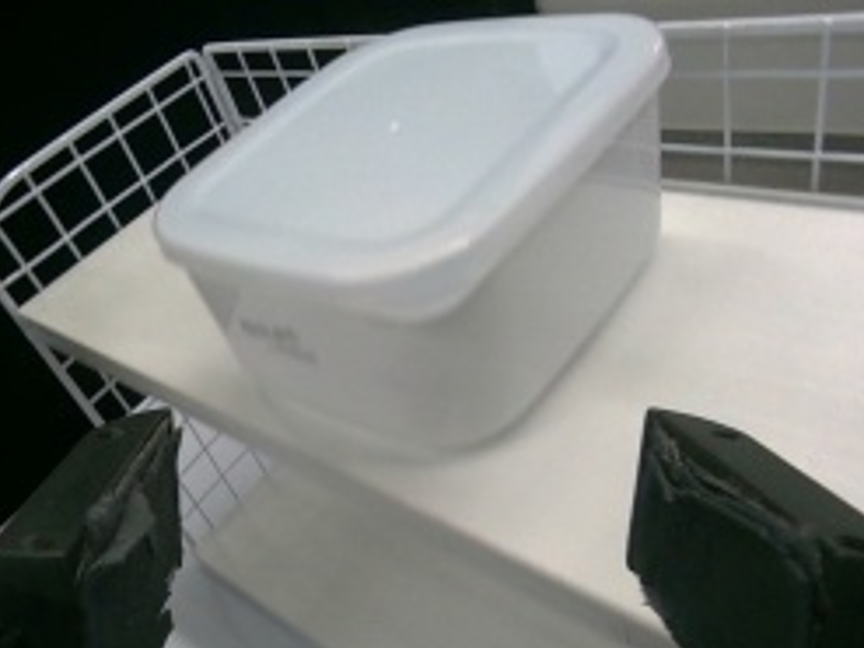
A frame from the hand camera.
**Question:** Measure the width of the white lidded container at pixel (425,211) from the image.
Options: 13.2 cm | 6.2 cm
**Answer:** 13.2 cm

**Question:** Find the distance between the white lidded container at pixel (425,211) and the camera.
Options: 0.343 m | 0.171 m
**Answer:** 0.171 m

